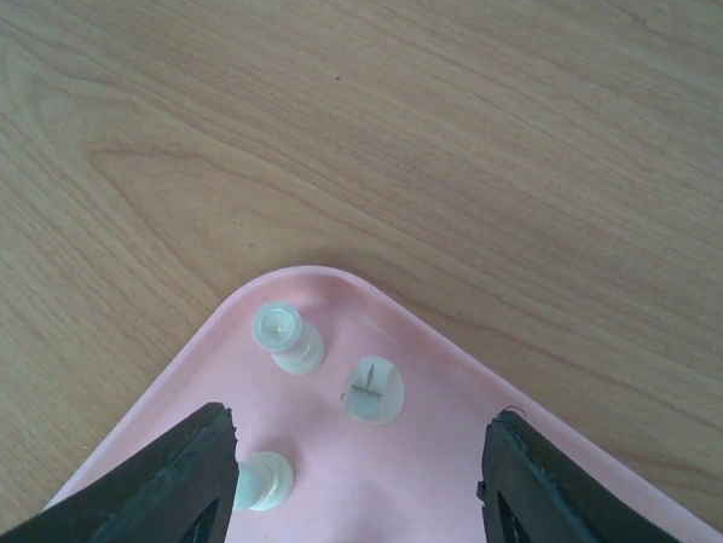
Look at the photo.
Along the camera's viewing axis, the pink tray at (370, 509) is 13 cm out.
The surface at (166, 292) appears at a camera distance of 17 cm.
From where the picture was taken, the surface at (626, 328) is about 15 cm away.
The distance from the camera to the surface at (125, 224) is 18 cm.
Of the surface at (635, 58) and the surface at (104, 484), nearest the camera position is the surface at (104, 484).
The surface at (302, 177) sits 18 cm from the camera.
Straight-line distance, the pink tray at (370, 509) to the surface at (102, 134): 17 cm.
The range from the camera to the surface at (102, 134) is 19 cm.
